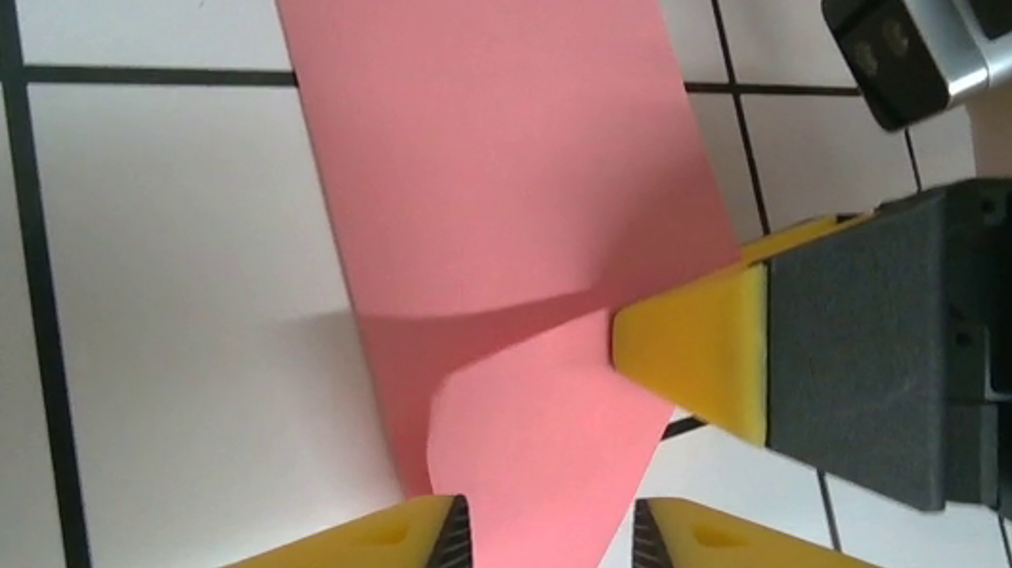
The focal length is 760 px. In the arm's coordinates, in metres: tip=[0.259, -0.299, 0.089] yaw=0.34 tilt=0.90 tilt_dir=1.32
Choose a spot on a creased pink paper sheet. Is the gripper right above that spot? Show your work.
Creased pink paper sheet: at (517, 178)
Spot straight below the gripper: (332, 496)
Error right in the image ≈ 0.043 m
Error up in the image ≈ 0.078 m
Image right, in the arm's axes = (cos(yaw), sin(yaw)) = (cos(0.34), sin(0.34)) = (0.943, 0.333)
Image up, in the arm's axes = (-sin(yaw), cos(yaw)) = (-0.333, 0.943)
Move = error right · image right + error up · image up = 0.043 · (0.943, 0.333) + 0.078 · (-0.333, 0.943) = (0.015, 0.088) m
Target = tip + move = (0.259, -0.299) + (0.015, 0.088) = (0.274, -0.211) m
Distance to move = √(0.015² + 0.088²) = 0.089 m
Lined up (within 0.02 m)? 0.089 ≥ 0.02, so no
